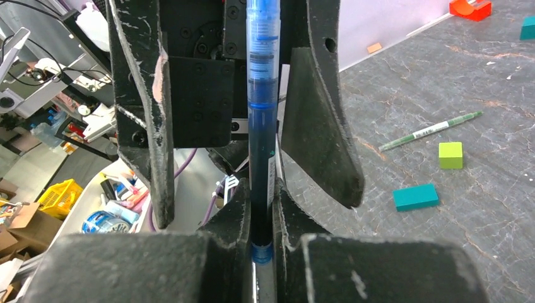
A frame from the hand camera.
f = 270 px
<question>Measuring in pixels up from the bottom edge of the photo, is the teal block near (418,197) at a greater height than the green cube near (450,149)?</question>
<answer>no</answer>
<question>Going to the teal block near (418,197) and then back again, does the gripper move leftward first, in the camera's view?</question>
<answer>no</answer>
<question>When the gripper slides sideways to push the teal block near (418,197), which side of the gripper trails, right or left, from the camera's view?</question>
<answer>left</answer>
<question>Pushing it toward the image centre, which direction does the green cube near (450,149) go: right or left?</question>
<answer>left</answer>
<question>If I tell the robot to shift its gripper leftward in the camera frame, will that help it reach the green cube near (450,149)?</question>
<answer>no</answer>
